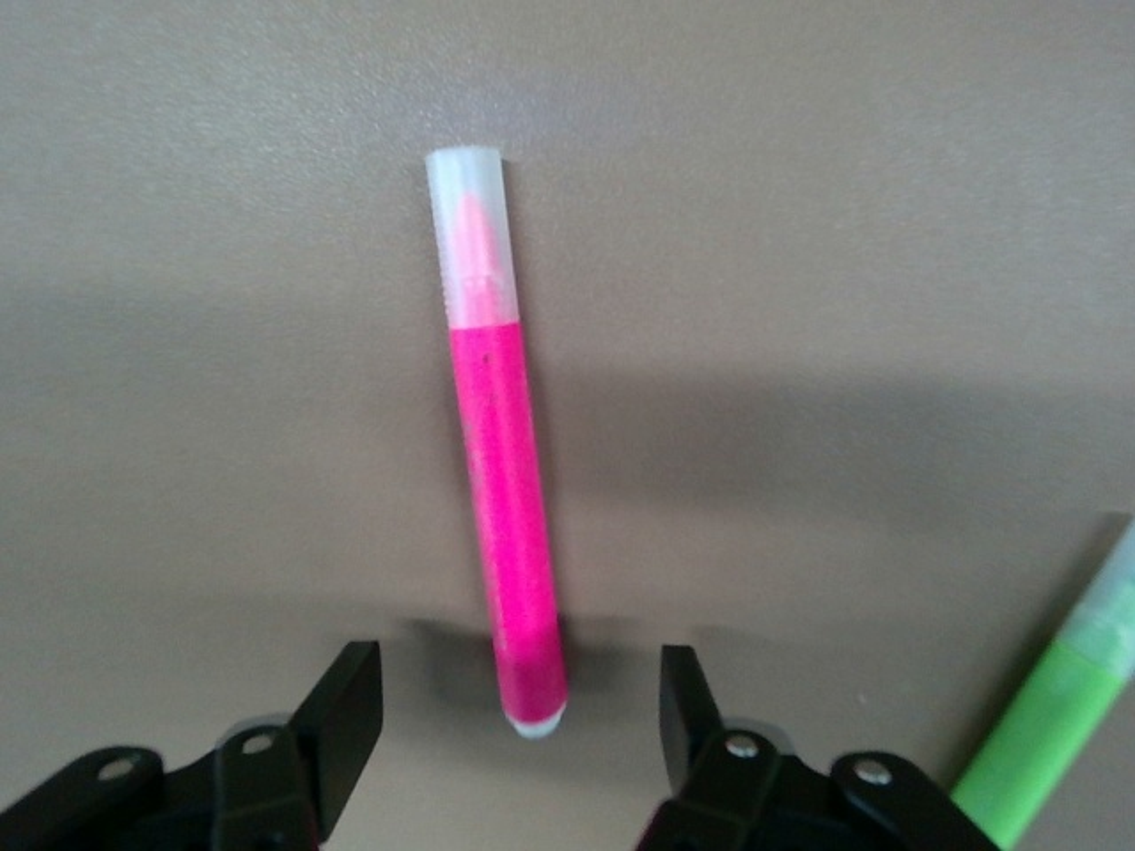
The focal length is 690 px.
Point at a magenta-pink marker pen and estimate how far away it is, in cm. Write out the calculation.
Location: (495, 527)
Edge pixels: (462, 148), (539, 737)
Apparent span = sqrt((539 - 462)**2 + (737 - 148)**2) = 594 px
Real span ~ 13.1 cm
Depth = focal length * real span / apparent span = 690 * 13.1 / 594 = 15.2 cm
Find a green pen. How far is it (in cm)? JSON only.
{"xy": [1052, 710], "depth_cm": 15.8}
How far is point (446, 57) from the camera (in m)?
0.139
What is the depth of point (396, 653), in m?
0.168
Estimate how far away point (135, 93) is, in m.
0.142
